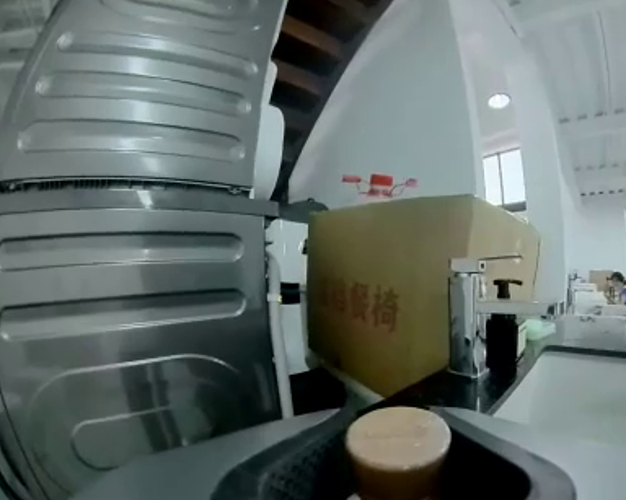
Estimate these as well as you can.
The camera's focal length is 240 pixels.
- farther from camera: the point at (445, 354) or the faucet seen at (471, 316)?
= point at (445, 354)
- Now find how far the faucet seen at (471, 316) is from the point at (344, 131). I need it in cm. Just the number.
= 170
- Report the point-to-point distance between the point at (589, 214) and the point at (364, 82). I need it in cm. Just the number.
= 540
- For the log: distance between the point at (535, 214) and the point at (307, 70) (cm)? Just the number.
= 181
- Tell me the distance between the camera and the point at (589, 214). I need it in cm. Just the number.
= 305
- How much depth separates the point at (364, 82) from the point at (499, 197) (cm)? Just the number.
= 182
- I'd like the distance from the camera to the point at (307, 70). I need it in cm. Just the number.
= 159
